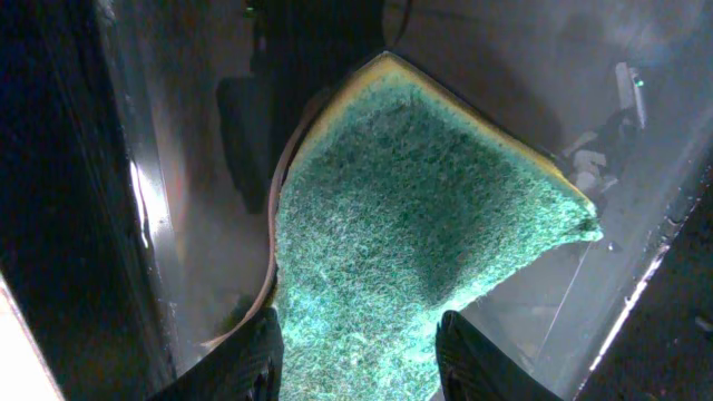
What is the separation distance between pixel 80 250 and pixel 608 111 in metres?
0.144

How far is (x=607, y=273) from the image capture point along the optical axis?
13.6cm

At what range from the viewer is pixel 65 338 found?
0.265 feet

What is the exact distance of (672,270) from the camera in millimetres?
126

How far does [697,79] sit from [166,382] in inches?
7.80

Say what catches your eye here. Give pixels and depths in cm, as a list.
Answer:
- green sponge [423, 223]: 8.4 cm

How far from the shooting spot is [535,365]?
16.1 centimetres

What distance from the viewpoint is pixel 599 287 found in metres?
0.139

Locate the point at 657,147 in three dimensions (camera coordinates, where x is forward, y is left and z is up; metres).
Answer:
(0.112, -0.093, 0.017)

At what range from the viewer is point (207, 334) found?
0.426ft

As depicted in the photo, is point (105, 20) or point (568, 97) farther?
point (568, 97)

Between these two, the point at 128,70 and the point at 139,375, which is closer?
the point at 128,70

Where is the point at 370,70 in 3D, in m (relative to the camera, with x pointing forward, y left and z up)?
(0.079, -0.002, 0.028)

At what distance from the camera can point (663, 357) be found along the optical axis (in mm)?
130

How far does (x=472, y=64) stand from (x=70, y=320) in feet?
0.378

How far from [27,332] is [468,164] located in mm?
96

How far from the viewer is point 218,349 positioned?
70 millimetres
